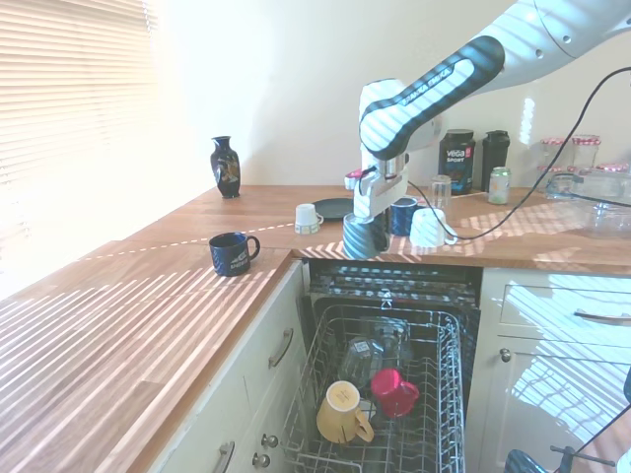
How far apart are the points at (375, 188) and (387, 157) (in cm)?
12.1
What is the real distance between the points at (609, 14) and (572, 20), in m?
0.036
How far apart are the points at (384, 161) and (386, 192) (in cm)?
15.7
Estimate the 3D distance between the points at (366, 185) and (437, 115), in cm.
20.3
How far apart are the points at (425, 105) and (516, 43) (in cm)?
13.3
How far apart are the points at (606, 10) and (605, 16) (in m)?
0.007
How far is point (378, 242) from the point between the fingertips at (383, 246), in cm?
1.8
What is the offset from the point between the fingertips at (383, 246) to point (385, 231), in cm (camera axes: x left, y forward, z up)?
-0.2, -2.6, 3.5
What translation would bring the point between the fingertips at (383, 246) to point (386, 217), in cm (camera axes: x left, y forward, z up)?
-0.3, -3.1, 6.5
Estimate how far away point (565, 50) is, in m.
0.488
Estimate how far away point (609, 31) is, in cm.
46.1
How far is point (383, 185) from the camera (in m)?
0.801
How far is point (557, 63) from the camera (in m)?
0.513
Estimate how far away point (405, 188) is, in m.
0.898
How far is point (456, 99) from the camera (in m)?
0.551
